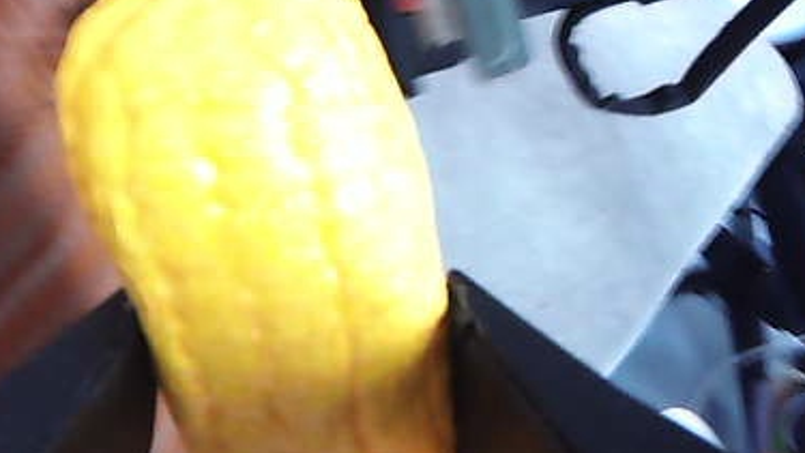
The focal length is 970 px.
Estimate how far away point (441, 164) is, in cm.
55.0
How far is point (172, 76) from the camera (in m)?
0.088
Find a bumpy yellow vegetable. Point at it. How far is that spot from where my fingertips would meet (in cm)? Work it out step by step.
Where the fingertips would meet: pixel (301, 304), depth: about 13.3 cm
Bumpy yellow vegetable: pixel (254, 237), depth: about 8.8 cm
Forward = object depth - fingertip depth = 8.8 - 13.3 = -4.5 cm
Right of the fingertips: about -0.4 cm
Down from the fingertips: about -1.5 cm
Total distance = sqrt(forward^2 + right^2 + down^2) = sqrt((-4.5)^2 + (-0.4)^2 + (-1.5)^2) = 4.8 cm
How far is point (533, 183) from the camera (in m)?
0.581
